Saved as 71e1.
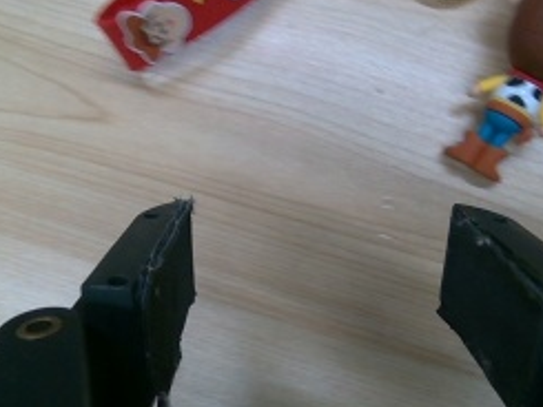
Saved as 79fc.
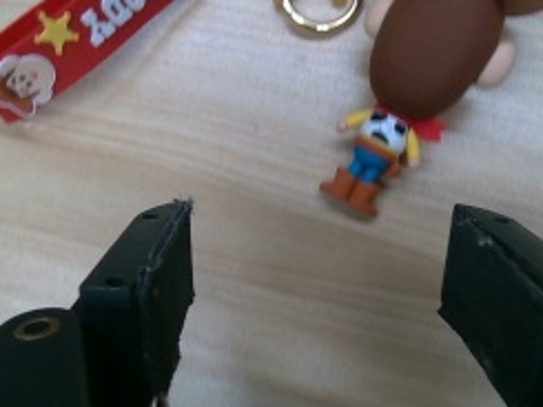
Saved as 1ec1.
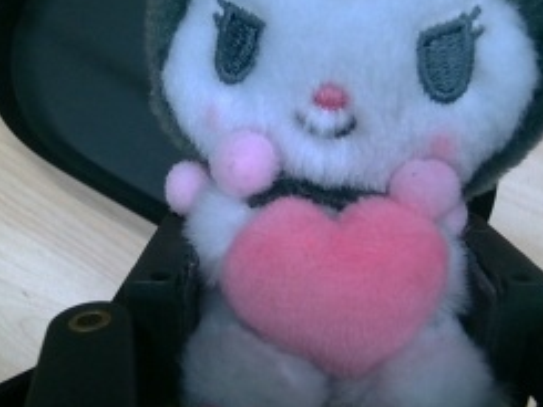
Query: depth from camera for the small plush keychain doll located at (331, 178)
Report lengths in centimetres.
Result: 8.2 centimetres.
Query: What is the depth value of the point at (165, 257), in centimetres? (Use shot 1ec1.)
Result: 8.6 centimetres.
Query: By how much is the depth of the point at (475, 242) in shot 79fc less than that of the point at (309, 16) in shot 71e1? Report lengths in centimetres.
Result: 5.1 centimetres.
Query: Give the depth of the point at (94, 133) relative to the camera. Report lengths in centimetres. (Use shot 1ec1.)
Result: 28.7 centimetres.
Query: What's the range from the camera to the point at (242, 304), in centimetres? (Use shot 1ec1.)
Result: 7.7 centimetres.
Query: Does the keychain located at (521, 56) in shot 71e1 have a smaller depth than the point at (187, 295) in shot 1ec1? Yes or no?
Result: No.
